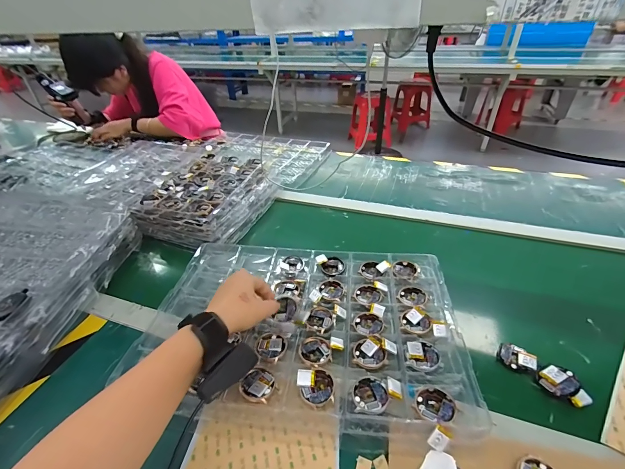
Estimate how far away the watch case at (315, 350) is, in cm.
42.8
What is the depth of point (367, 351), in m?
0.418
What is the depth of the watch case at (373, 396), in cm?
37.2
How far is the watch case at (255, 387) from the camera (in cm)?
38.8
